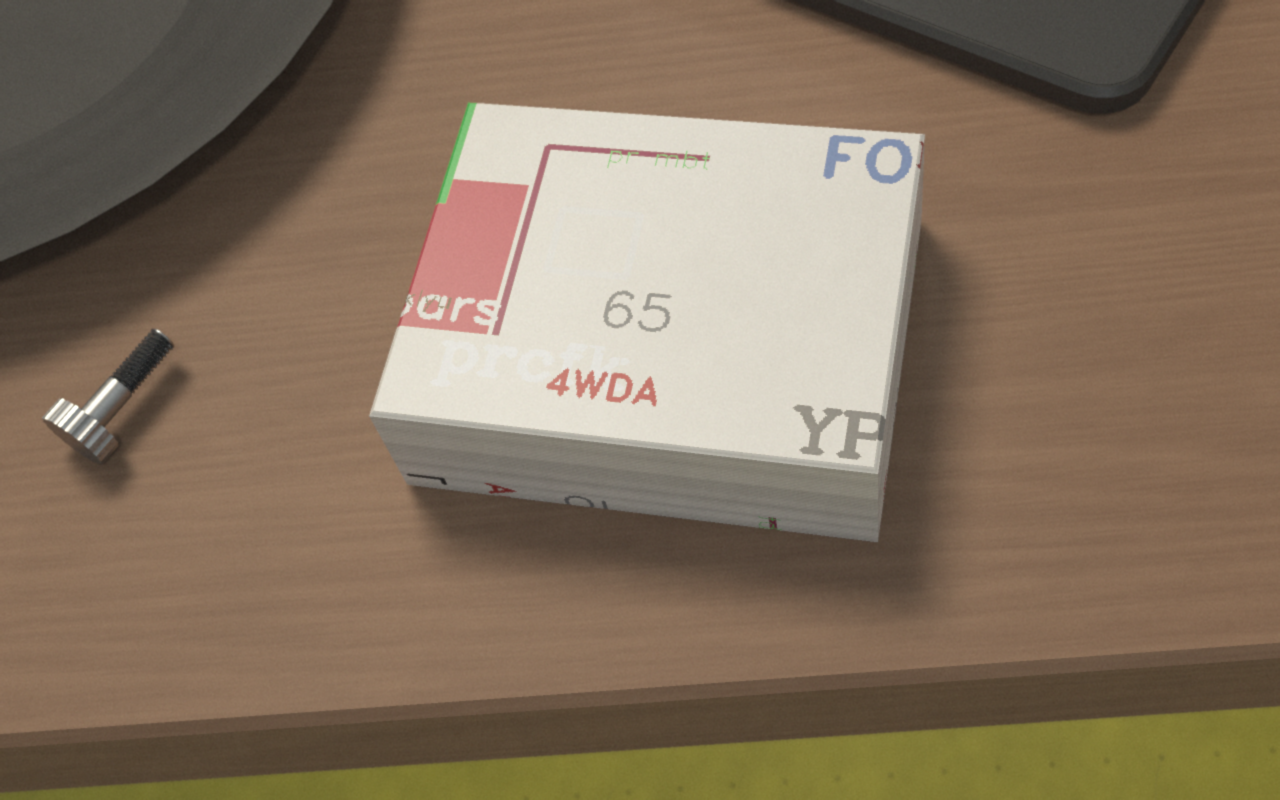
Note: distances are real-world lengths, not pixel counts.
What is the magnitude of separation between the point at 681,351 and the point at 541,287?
0.030 meters

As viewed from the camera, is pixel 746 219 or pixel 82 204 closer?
pixel 746 219

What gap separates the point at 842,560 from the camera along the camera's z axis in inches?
11.28

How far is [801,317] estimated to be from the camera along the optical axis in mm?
280

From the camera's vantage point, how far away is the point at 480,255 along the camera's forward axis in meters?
0.296

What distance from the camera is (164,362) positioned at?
0.328 meters

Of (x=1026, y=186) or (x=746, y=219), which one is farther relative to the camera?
(x=1026, y=186)

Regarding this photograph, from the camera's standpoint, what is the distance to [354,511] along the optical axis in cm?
30.4

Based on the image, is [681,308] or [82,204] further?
[82,204]

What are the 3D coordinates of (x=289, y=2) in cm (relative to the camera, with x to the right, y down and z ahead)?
(-7.7, -8.8, 35.2)

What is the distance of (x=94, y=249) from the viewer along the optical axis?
0.345 meters

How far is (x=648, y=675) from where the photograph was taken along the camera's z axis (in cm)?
28.0

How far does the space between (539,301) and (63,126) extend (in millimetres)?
138

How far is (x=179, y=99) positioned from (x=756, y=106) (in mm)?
125

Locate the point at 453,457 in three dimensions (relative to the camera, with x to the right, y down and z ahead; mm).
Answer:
(-34, 10, 290)

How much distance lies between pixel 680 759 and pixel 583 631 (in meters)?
0.653

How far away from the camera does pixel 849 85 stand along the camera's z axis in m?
0.341
